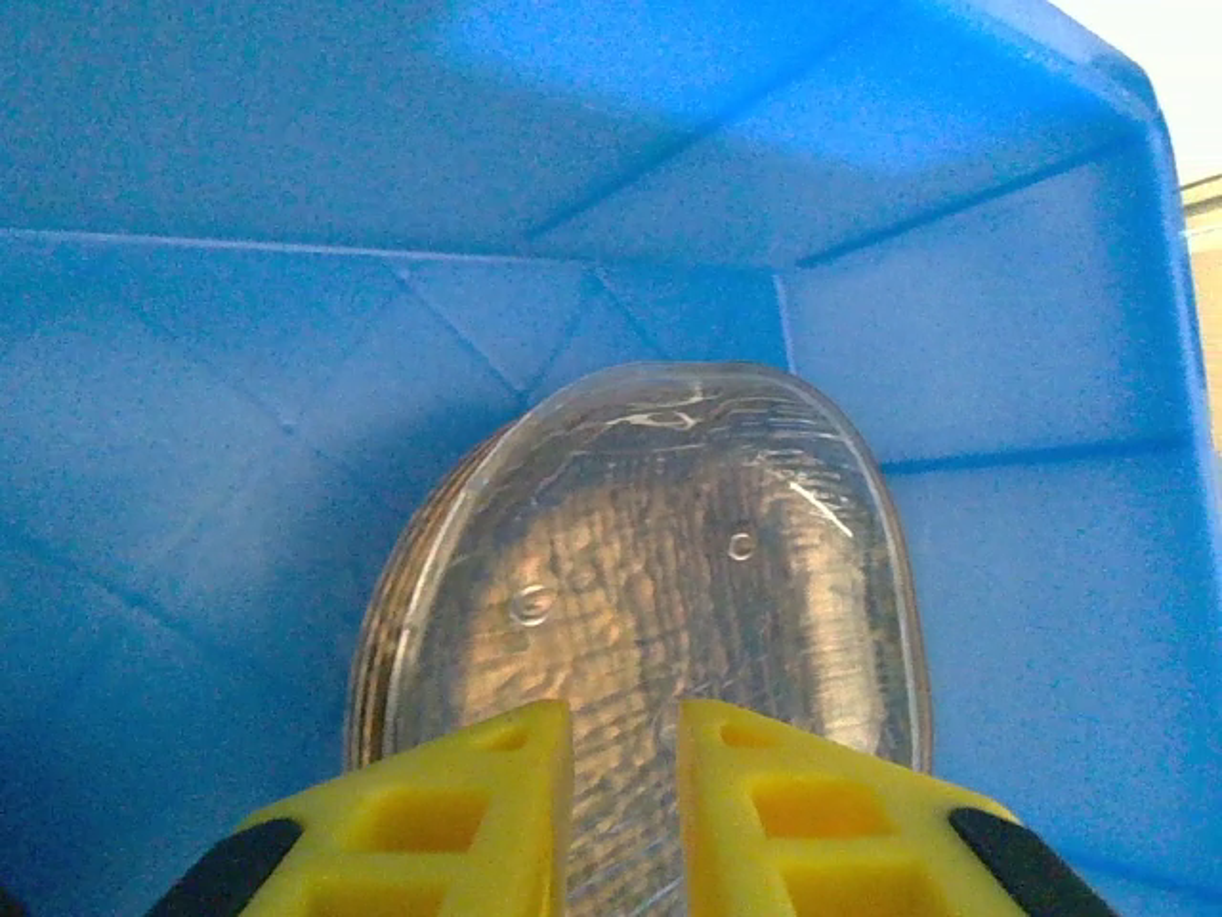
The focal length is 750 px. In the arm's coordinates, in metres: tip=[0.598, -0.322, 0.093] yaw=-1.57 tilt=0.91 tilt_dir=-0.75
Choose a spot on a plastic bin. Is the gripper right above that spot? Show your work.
Plastic bin: pixel (902, 201)
Spot straight below the gripper: (463, 702)
Offset right in the image ≈ 0.081 m
Offset up in the image ≈ 0.099 m
Image right, in the arm's axes = (cos(yaw), sin(yaw)) = (cos(-1.57), sin(-1.57)) = (0.001, -1.000)
Image up, in the arm's axes = (-sin(yaw), cos(yaw)) = (1.000, 0.001)
Move = offset right × image right + offset up × image up = 0.081 × (0.001, -1.000) + 0.099 × (1.000, 0.001) = (0.099, -0.081) m
Goal = tip + move = (0.598, -0.322) + (0.099, -0.081) = (0.697, -0.403) m
Distance to move = √(0.099² + (-0.081)²) = 0.128 m
Lined up (within 0.02 m)? 0.128 ≥ 0.02, so no
